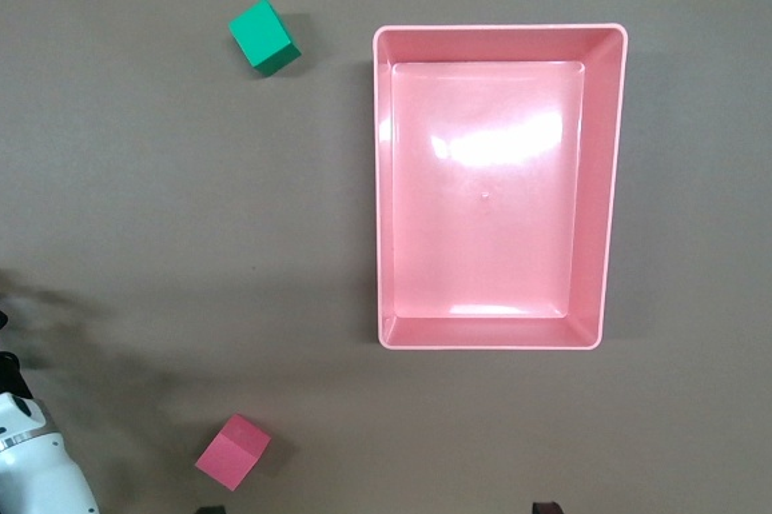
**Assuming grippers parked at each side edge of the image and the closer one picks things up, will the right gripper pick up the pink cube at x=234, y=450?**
No.

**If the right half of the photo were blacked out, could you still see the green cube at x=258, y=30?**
Yes.

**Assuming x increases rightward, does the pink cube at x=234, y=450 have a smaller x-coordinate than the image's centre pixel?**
Yes.

